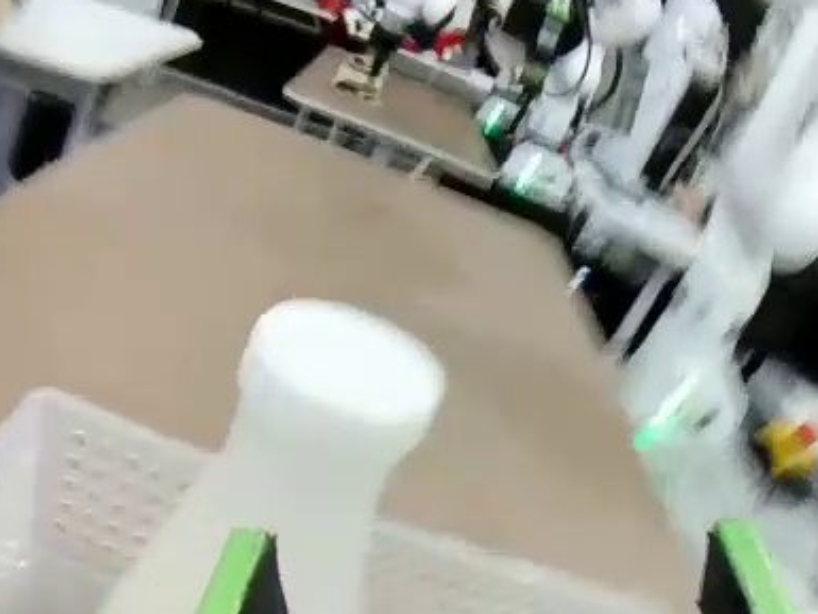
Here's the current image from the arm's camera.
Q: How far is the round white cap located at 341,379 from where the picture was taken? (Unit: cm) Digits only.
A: 18.8
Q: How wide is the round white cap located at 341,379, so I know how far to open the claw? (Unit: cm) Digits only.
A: 4.9
